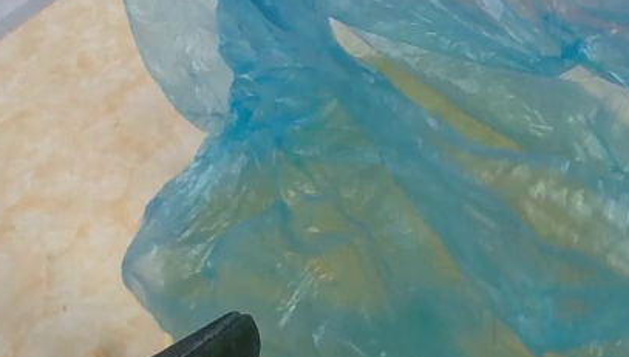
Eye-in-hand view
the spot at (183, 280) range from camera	23.4 cm
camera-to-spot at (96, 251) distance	56.3 cm
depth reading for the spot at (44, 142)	62.8 cm
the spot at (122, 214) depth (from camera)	58.1 cm
